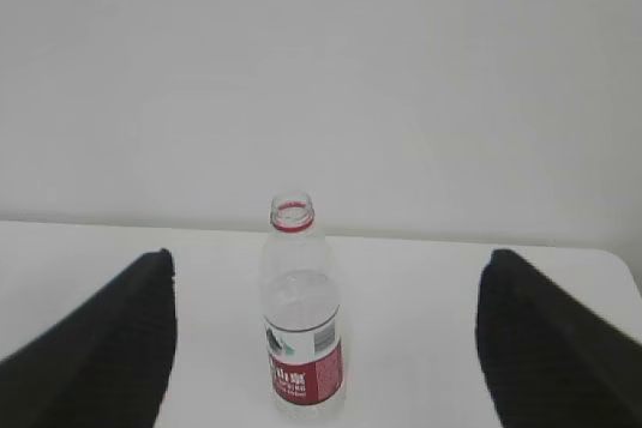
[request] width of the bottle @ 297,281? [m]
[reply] 0.058 metres.
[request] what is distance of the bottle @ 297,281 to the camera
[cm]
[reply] 43.7 centimetres.
